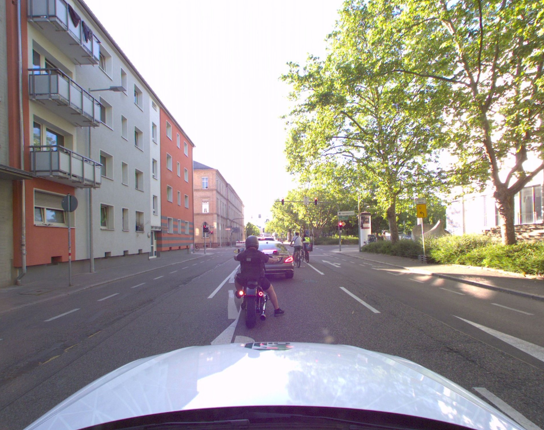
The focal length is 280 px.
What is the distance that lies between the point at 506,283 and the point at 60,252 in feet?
52.7

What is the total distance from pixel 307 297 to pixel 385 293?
222 centimetres

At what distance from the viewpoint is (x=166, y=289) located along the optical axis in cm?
858

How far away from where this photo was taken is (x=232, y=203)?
6715cm

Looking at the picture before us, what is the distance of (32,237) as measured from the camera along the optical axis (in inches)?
386

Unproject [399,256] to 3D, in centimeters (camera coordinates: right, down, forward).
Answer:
(858, 278, 1892)

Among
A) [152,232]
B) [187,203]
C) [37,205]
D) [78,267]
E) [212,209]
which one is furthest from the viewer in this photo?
[212,209]

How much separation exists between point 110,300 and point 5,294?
3656 mm

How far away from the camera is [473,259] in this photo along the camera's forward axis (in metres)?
12.1

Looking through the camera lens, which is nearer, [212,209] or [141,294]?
[141,294]

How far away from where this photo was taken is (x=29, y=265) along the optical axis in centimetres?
959

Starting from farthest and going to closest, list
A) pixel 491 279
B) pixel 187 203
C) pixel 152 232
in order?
pixel 187 203
pixel 152 232
pixel 491 279

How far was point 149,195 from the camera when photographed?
20.0 metres

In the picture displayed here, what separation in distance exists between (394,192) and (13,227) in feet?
71.0

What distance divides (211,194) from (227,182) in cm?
1164

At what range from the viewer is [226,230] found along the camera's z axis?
197 feet

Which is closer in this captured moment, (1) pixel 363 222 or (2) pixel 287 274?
(2) pixel 287 274

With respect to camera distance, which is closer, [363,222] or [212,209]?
[363,222]

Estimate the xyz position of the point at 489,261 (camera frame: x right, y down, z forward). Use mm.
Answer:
(8580, 1852, 11171)

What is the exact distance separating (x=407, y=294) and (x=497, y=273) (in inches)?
217

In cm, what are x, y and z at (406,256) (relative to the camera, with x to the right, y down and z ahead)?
(866, 266, 1812)

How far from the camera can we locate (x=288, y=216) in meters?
72.3

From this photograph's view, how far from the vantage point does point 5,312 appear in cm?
623
